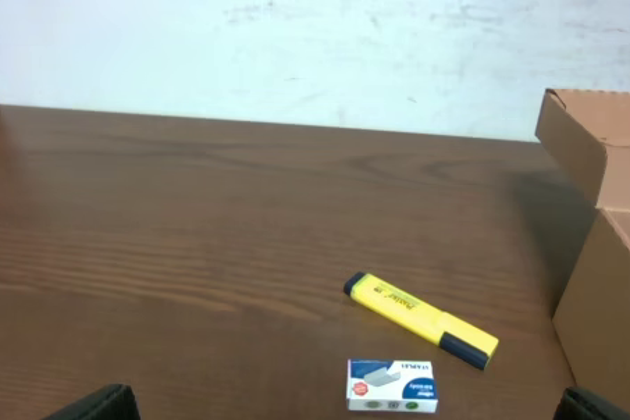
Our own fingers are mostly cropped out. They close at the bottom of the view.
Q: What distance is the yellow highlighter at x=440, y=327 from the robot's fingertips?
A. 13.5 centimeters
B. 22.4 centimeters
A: B.
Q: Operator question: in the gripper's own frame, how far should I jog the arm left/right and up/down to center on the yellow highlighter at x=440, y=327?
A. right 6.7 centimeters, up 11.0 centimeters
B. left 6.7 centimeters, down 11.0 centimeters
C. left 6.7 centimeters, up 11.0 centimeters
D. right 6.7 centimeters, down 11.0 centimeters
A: D.
